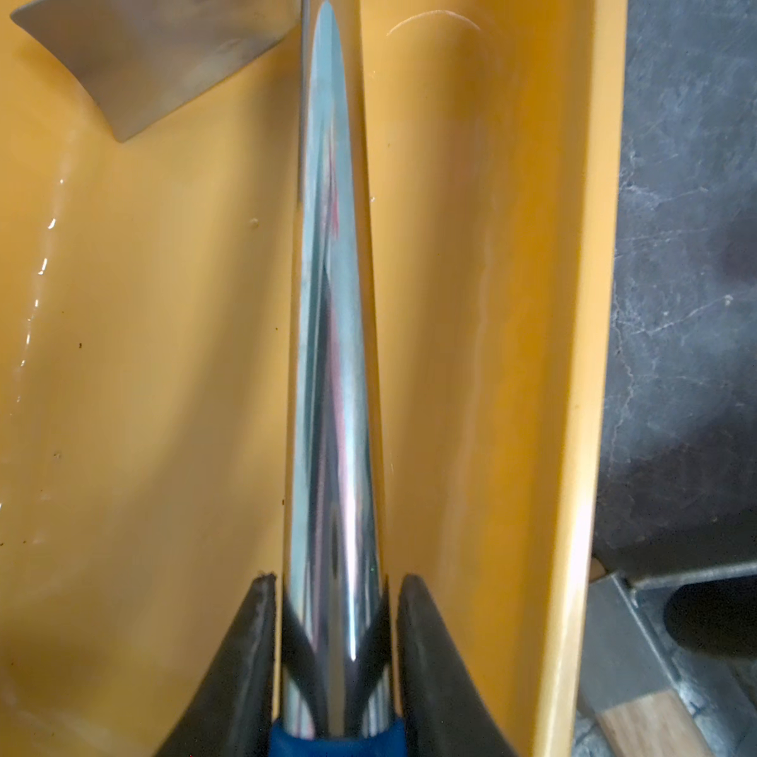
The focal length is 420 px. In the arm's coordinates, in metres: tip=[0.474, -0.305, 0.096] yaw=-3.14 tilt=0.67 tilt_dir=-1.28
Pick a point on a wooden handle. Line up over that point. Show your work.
Wooden handle: pixel (646, 727)
Where the gripper would land: (337, 609)
Offset right in the picture ~ 0.078 m
Offset up in the picture ~ -0.041 m
Picture right, in the arm's axes = (cos(yaw), sin(yaw)) = (cos(-3.14), sin(-3.14)) = (-1.000, -0.002)
Picture up, in the arm's axes = (-sin(yaw), cos(yaw)) = (0.002, -1.000)
Move = offset right * picture right + offset up * picture up = 0.078 * (-1.000, -0.002) + (-0.041) * (0.002, -1.000) = (-0.078, 0.041) m
Target = tip + move = (0.474, -0.305) + (-0.078, 0.041) = (0.396, -0.264) m
Distance to move = sqrt((-0.078)**2 + 0.041**2) = 0.088 m
Already lined up (within 0.02 m)? 0.088 >= 0.02, so no
